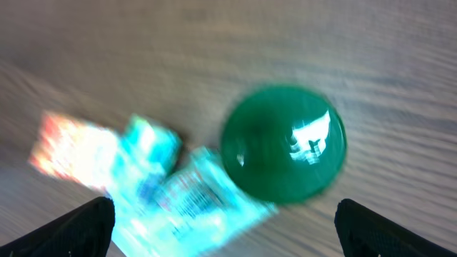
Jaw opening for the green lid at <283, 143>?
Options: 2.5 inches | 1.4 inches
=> 2.5 inches
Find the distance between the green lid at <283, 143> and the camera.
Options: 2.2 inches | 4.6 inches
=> 4.6 inches
